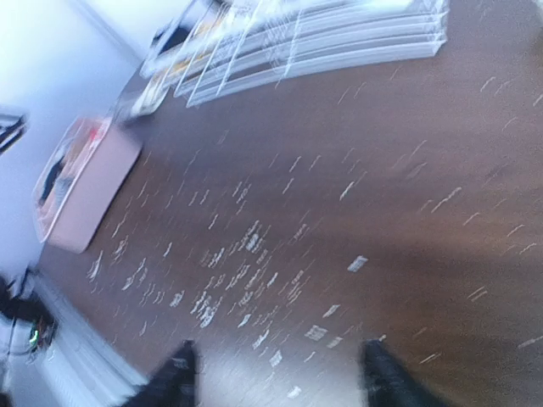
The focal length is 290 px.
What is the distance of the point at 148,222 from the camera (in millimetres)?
371

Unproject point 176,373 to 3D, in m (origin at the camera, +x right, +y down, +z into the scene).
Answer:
(-0.030, 0.052, 0.073)

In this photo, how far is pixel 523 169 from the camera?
7.20 inches

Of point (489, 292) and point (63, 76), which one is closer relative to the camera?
point (489, 292)

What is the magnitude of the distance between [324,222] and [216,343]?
0.152 metres

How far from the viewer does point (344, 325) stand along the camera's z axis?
0.205m

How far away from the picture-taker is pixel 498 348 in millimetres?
141

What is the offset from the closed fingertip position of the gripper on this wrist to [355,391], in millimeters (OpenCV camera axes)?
(58, 86, 84)

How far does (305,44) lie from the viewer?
39.3 cm

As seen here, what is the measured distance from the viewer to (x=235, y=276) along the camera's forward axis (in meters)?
0.269

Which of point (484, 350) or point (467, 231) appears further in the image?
point (467, 231)

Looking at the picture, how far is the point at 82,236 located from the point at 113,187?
0.100m

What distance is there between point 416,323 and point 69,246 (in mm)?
499

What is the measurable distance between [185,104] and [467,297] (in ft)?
1.601

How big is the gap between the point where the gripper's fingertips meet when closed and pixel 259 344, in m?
0.152

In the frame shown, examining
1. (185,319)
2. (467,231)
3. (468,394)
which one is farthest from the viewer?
(185,319)

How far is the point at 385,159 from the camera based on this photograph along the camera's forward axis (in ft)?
0.826

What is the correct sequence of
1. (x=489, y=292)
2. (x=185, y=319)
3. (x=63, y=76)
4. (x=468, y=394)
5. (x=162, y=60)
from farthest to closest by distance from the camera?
(x=63, y=76)
(x=162, y=60)
(x=185, y=319)
(x=489, y=292)
(x=468, y=394)

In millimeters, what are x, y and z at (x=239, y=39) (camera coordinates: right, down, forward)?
(-70, -319, 503)

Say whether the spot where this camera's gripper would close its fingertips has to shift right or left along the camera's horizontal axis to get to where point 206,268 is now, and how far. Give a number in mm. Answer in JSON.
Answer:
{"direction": "left", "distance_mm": 73}

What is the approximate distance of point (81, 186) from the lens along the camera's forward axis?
389 millimetres

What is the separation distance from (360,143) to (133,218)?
1.077ft

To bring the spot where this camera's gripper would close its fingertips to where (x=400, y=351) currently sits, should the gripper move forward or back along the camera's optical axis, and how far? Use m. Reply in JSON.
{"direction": "forward", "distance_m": 0.084}

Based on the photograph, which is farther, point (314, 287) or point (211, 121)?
point (211, 121)

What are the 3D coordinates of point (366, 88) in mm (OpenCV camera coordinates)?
(104, -129, 302)

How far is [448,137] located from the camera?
23.1 centimetres

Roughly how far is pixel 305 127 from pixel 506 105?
0.222m
